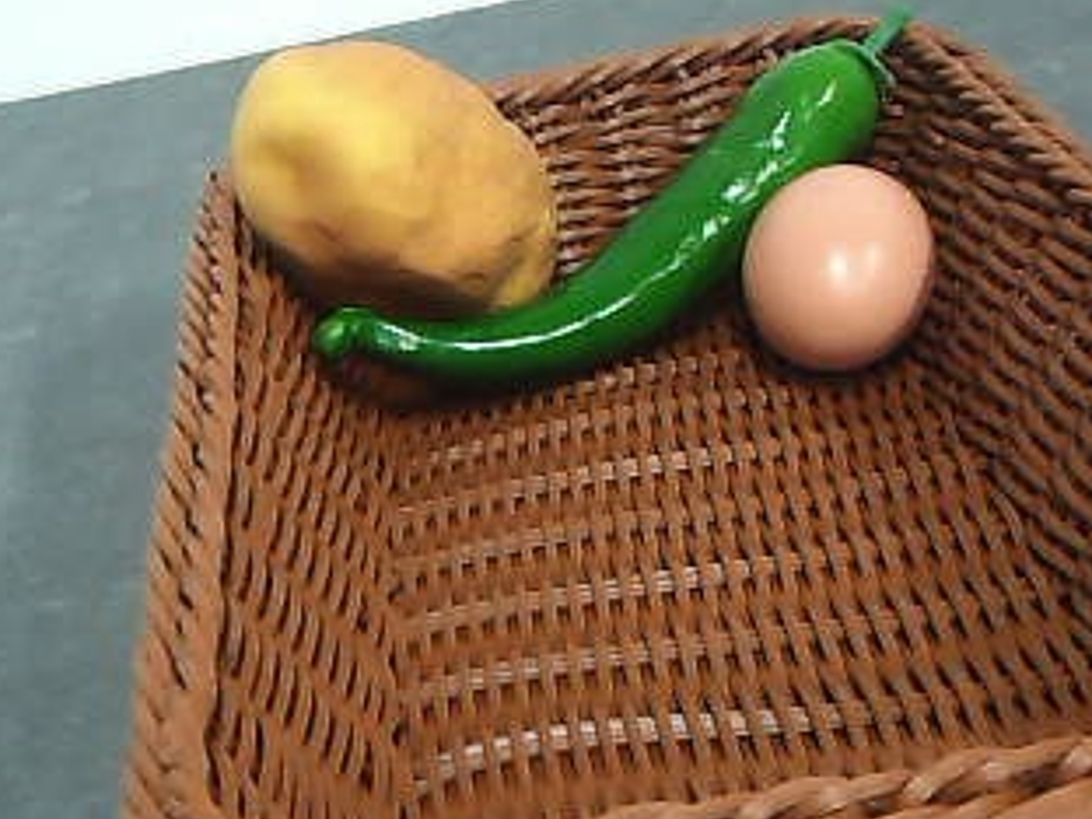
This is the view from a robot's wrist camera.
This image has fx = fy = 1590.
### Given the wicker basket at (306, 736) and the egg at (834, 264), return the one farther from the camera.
It's the egg.

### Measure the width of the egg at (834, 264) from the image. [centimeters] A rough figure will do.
4 cm wide.

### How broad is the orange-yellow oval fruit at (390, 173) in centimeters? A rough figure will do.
Around 8 cm, I'd say.

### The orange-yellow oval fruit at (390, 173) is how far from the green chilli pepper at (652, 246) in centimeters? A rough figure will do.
Best guess: 7 cm.

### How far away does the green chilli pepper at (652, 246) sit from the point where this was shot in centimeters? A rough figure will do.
39 cm from the camera.

